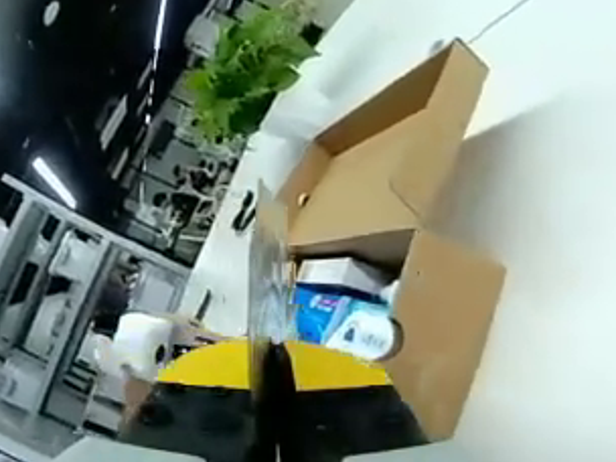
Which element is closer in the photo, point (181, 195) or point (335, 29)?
point (335, 29)

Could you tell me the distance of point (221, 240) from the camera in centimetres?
156.8

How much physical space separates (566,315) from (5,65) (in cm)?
339.2

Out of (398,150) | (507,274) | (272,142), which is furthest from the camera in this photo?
(272,142)

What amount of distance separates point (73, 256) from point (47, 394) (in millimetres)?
915

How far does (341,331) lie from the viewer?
14.12 inches

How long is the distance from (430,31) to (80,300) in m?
2.438

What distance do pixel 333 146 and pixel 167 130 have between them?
521.1 centimetres

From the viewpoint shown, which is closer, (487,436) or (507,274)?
(487,436)

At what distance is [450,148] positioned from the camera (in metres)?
0.275

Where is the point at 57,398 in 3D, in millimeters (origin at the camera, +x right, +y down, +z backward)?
(-1744, 1321, -2564)

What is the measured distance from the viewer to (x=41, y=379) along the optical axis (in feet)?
6.910

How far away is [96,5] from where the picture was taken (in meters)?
3.163

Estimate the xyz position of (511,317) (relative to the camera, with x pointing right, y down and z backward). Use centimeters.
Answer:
(14.2, 6.5, -27.1)

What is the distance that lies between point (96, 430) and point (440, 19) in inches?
107.60

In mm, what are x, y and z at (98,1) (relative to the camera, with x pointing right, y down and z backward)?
(-1939, -2089, -3178)

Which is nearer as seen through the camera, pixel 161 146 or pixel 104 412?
pixel 104 412

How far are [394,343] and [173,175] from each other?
547.8 cm

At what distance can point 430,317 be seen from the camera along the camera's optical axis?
0.260 meters

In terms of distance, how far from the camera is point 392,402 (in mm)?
86

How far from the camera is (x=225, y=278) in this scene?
1.216 m

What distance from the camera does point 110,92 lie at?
14.533ft

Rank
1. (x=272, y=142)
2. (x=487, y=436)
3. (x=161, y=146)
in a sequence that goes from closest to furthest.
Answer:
(x=487, y=436)
(x=272, y=142)
(x=161, y=146)
